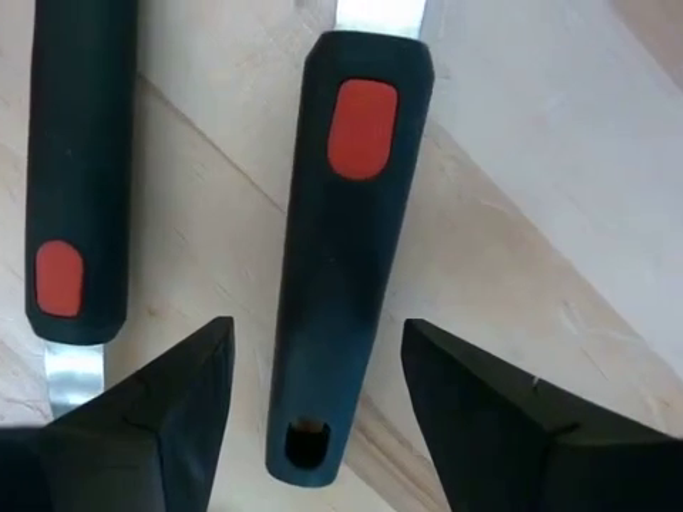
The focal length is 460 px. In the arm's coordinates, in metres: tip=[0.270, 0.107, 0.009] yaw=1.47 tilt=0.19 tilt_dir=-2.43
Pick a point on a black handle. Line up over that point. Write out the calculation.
Black handle: at (369, 71)
Spot straight below the gripper: (321, 332)
Error right in the picture ~ 0.008 m
Error up in the picture ~ 0.058 m
Picture right, in the arm's axes = (cos(yaw), sin(yaw)) = (cos(1.47), sin(1.47)) = (0.101, 0.995)
Picture up, in the arm's axes = (-sin(yaw), cos(yaw)) = (-0.995, 0.101)
Move = error right * picture right + error up * picture up = 0.008 * (0.101, 0.995) + 0.058 * (-0.995, 0.101) = (-0.057, 0.014) m
Target = tip + move = (0.270, 0.107) + (-0.057, 0.014) = (0.213, 0.121) m
Length of the move = sqrt((-0.057)**2 + 0.014**2) = 0.059 m
Lined up to begin with (within 0.02 m)? 0.059 >= 0.02, so no
